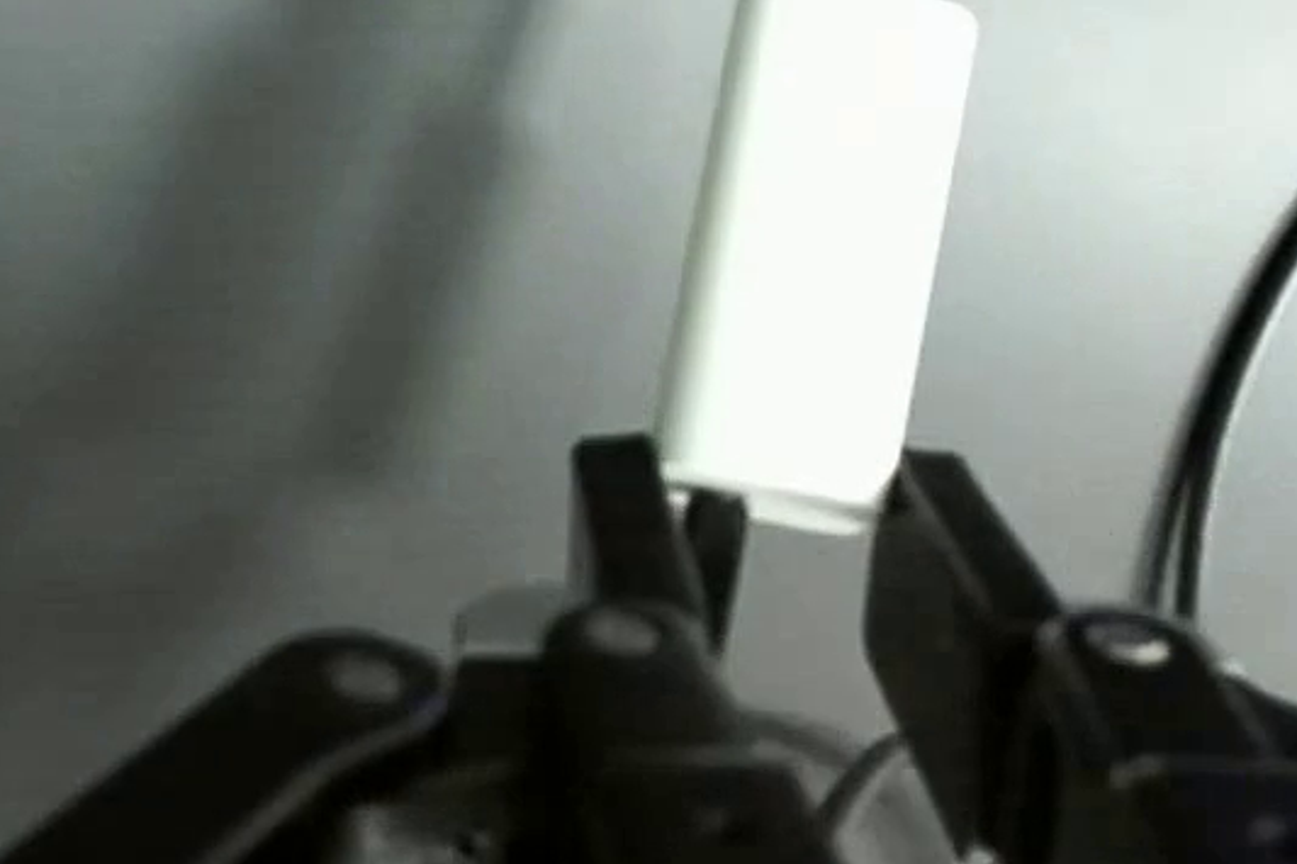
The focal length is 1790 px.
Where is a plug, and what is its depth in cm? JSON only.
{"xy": [826, 239], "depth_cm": 17.0}
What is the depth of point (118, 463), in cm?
21.7
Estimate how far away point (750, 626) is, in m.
0.264
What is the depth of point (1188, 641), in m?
0.130
